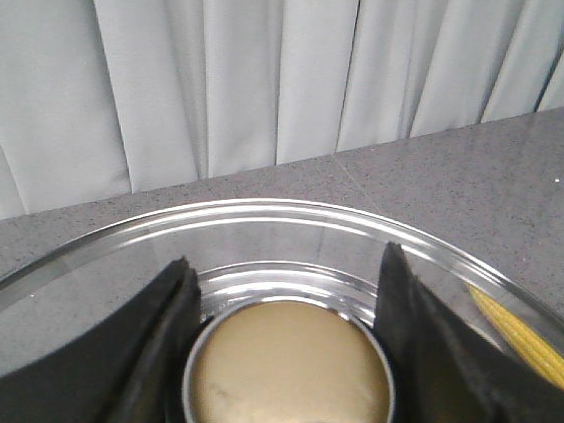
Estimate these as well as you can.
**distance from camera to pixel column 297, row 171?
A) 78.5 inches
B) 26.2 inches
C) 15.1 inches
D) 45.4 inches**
B)

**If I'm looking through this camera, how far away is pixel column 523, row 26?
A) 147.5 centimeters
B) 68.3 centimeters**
B)

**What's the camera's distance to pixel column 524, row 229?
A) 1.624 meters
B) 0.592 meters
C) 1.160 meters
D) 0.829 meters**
B)

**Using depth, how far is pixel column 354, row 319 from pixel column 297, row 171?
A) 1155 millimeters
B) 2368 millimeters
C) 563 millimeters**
C)

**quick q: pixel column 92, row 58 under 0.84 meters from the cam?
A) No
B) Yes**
B)

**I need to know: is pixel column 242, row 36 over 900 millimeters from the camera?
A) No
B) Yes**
A)

